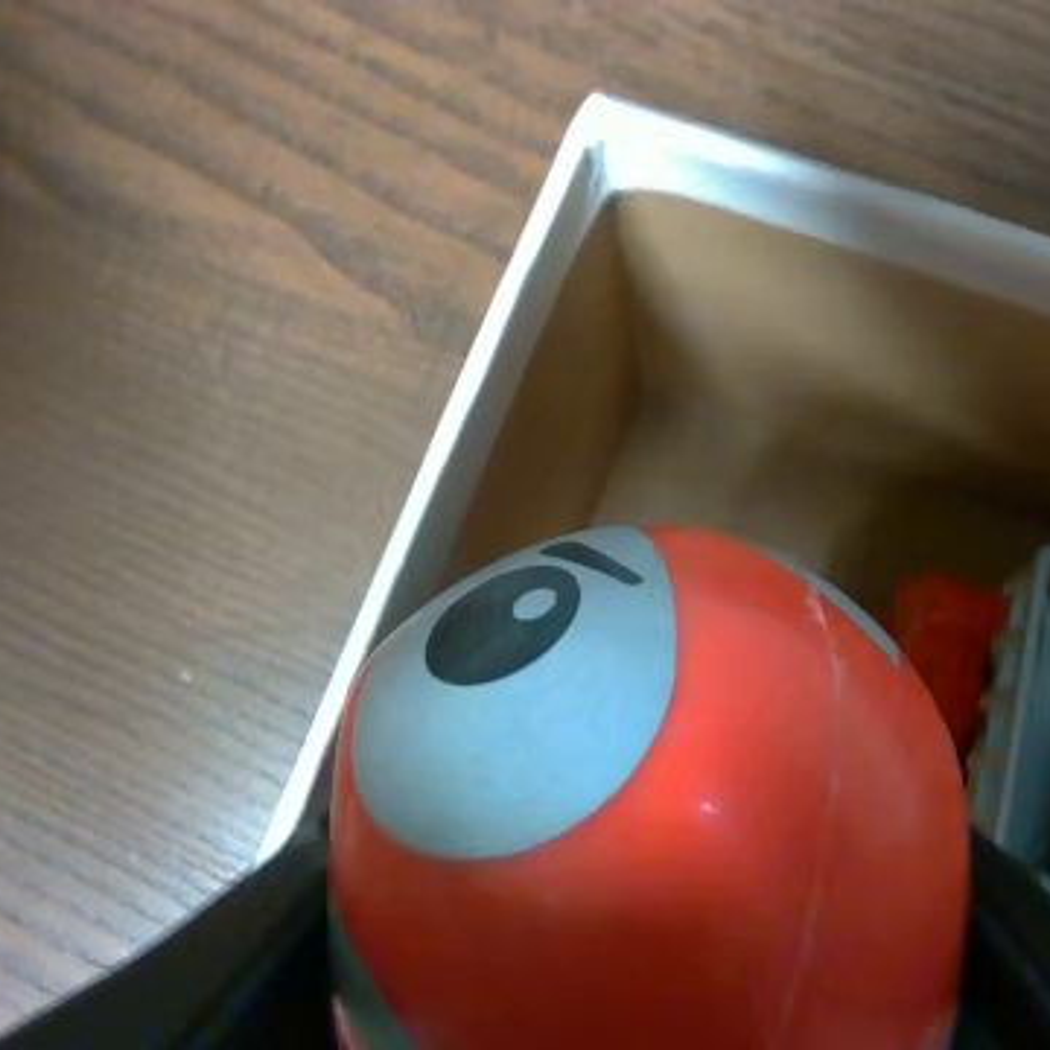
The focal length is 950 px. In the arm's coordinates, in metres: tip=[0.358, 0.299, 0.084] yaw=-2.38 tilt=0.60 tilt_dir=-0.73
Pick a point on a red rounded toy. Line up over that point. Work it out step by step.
Red rounded toy: at (648, 832)
Spot straight below the gripper: (642, 868)
Gap right in the image ≈ 0.003 m
Gap up in the image ≈ 0.007 m
Image right, in the arm's axes = (cos(yaw), sin(yaw)) = (cos(-2.38), sin(-2.38)) = (-0.724, -0.690)
Image up, in the arm's axes = (-sin(yaw), cos(yaw)) = (0.690, -0.724)
Move = gap right × image right + gap up × image up = 0.003 × (-0.724, -0.690) + 0.007 × (0.690, -0.724) = (0.003, -0.007) m
New position = tip + move = (0.358, 0.299) + (0.003, -0.007) = (0.361, 0.292) m
Distance to move = √(0.003² + (-0.007)²) = 0.008 m
Lined up before moving (within 0.02 m)? 0.008 < 0.02, so yes
